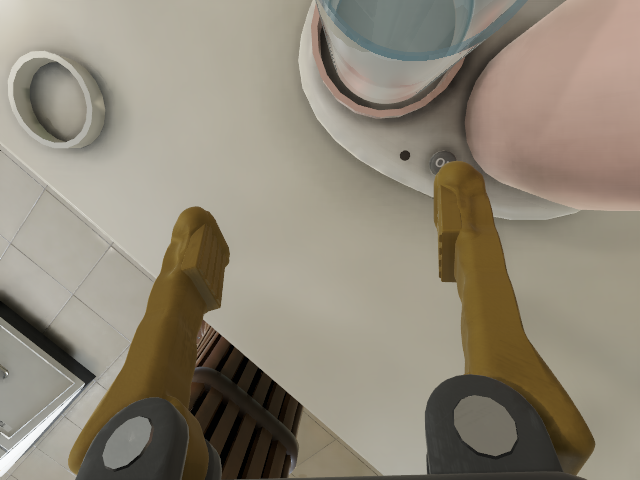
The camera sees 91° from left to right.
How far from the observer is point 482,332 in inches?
2.60

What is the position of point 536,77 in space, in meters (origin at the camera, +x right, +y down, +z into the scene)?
(0.069, -0.052, 0.101)

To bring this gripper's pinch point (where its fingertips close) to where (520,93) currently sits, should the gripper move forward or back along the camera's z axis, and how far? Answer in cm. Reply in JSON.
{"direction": "back", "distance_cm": 2.7}

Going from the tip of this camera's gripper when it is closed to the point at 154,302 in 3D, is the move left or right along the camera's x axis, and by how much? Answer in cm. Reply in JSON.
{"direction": "left", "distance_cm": 5.2}

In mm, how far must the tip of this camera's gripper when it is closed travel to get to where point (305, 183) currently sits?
103

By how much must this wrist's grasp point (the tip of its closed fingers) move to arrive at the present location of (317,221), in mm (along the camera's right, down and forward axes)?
(-3, -3, 105)

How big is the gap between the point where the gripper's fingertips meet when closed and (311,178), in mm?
103

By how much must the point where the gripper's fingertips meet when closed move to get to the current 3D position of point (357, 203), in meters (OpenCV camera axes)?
(0.027, -0.016, 0.098)

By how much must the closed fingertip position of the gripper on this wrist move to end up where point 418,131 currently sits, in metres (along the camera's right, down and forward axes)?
(0.051, -0.047, 0.033)

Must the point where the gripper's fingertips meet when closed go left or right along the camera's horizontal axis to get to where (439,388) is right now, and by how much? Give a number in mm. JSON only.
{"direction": "right", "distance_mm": 20}

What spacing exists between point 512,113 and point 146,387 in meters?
0.140

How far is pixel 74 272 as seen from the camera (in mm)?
1256

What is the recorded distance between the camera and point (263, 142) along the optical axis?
22.8 centimetres

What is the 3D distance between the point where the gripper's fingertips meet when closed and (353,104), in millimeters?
63

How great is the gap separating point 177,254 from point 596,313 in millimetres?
291

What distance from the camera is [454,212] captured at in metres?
0.099

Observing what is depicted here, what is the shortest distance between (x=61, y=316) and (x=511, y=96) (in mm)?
1714

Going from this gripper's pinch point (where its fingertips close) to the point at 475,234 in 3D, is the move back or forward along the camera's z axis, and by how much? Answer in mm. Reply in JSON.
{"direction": "back", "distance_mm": 46}

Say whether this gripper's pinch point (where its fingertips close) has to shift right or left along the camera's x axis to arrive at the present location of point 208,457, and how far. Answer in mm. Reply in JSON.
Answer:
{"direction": "left", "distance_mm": 26}

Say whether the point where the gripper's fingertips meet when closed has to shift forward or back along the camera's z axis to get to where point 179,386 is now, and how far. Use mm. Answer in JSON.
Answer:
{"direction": "back", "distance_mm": 53}
